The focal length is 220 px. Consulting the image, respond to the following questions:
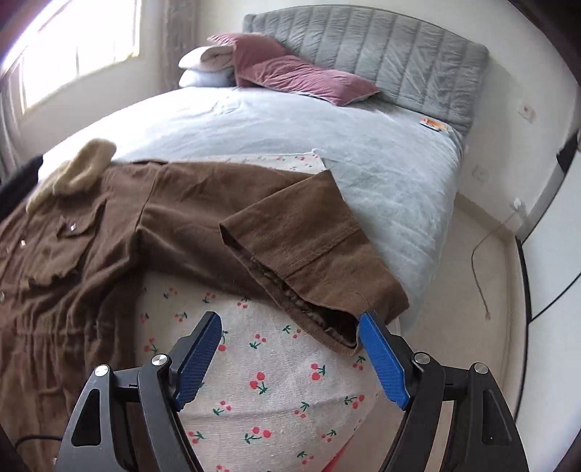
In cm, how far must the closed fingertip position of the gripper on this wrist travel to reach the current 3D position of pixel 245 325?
6.6

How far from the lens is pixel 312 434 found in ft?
0.406

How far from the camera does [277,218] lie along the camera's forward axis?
0.674 ft

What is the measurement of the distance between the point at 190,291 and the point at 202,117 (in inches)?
25.00

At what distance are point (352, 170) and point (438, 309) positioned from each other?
24.24 inches

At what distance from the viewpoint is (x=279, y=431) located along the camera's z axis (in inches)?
4.86

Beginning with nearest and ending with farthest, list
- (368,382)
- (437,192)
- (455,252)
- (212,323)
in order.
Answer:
1. (212,323)
2. (368,382)
3. (437,192)
4. (455,252)

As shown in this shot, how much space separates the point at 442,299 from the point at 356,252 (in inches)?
28.34

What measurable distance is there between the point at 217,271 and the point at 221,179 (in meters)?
0.132

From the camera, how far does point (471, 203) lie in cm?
104.3

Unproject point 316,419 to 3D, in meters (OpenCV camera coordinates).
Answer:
(0.018, 0.119, 0.131)

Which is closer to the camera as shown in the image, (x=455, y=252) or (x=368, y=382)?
(x=368, y=382)

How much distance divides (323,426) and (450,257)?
3.234ft

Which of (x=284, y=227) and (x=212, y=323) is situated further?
(x=284, y=227)

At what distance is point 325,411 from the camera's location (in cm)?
13.6

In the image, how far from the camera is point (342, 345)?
0.506 ft

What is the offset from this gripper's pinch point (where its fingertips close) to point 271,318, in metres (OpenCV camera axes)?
(-0.018, 0.016, 0.054)

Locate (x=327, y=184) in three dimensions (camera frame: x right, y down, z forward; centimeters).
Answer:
(4.0, -7.9, 24.1)

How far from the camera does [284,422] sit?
0.129 m

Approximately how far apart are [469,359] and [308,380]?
754mm

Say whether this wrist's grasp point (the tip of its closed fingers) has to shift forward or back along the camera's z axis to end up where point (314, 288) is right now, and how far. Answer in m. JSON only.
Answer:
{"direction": "forward", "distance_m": 0.044}

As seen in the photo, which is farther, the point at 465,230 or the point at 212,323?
the point at 465,230

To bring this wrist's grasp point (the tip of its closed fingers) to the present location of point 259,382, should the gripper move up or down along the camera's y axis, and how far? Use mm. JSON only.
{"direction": "down", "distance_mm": 58}

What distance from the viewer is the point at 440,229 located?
0.294 metres

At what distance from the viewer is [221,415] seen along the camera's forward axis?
12.7 centimetres

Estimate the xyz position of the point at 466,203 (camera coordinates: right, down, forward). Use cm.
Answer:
(109.1, -32.6, 106.8)

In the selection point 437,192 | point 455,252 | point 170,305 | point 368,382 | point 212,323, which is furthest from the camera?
point 455,252
